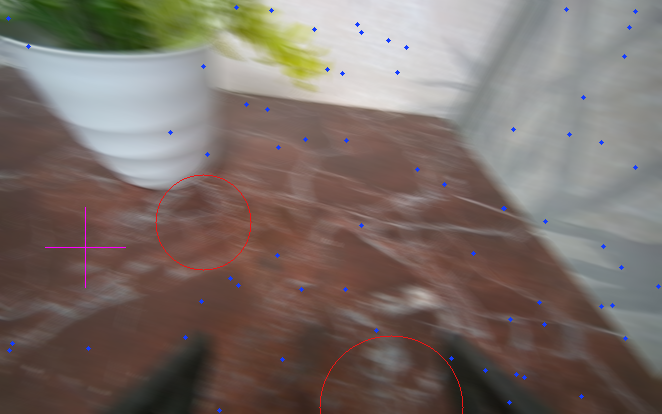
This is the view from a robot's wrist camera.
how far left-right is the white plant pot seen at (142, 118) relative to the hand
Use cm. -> 12.6 centimeters left
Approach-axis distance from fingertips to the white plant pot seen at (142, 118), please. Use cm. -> 11.6 centimeters
